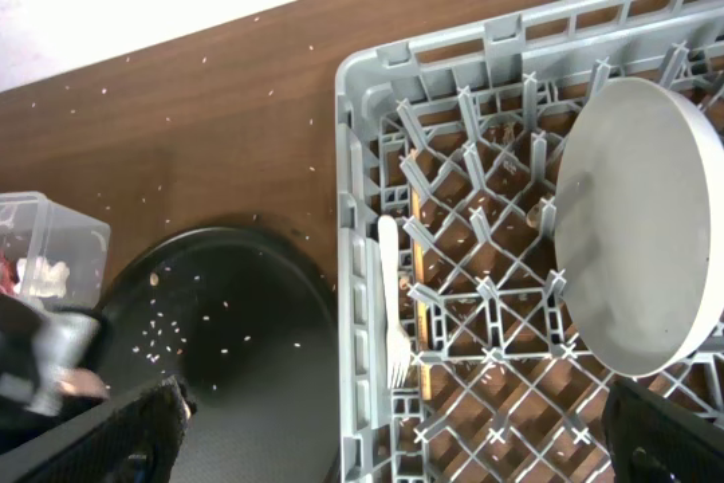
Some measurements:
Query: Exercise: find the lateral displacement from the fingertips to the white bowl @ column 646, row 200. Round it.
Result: right by 15 centimetres
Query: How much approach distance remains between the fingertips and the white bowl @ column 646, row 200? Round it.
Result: roughly 17 centimetres
